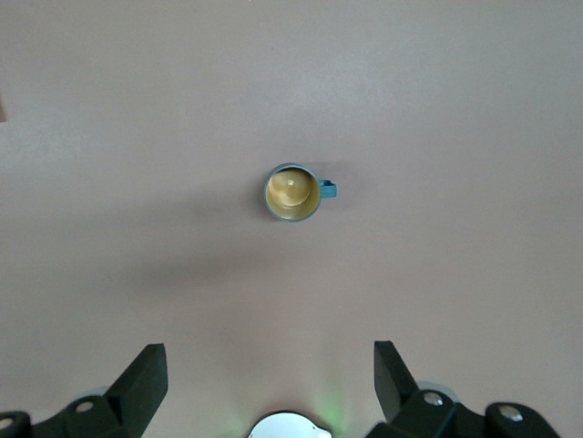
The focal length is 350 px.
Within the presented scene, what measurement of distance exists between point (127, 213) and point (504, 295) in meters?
0.686

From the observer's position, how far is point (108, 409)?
10.5 cm

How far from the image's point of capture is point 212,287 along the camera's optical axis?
62.3 cm

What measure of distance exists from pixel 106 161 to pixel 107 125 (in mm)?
56

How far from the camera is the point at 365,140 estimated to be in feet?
1.866

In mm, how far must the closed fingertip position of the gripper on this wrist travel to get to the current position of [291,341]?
519

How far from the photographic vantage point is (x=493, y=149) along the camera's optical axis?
1.899 feet

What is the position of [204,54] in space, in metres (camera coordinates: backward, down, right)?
(-0.529, -0.250, -0.135)

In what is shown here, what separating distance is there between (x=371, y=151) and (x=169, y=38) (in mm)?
352

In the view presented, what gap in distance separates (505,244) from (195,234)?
54.3 centimetres

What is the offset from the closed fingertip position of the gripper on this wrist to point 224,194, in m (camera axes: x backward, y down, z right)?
(-0.419, -0.102, -0.104)

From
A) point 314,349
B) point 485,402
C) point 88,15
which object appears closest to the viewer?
point 88,15

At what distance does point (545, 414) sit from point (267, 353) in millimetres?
586

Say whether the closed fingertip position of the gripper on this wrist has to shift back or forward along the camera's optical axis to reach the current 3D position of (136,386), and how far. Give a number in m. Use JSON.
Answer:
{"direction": "back", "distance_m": 0.043}

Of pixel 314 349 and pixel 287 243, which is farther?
pixel 314 349

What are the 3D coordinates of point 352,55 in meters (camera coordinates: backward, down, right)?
(-0.536, -0.252, 0.090)

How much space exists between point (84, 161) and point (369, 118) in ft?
1.516

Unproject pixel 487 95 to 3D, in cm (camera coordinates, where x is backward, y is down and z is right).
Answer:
(-55.7, -19.9, 30.9)

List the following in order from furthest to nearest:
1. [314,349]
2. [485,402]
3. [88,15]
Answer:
1. [485,402]
2. [314,349]
3. [88,15]

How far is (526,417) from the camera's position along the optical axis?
0.303 feet

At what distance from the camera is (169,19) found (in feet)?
1.691

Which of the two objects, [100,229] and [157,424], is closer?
[100,229]

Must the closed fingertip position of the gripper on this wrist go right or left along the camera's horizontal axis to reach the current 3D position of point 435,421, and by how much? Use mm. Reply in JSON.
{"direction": "right", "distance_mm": 49}

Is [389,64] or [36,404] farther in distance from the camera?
[36,404]

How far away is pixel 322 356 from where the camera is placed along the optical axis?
2.183 feet

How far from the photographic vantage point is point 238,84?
1.776 feet

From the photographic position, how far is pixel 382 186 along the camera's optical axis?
1.932 ft
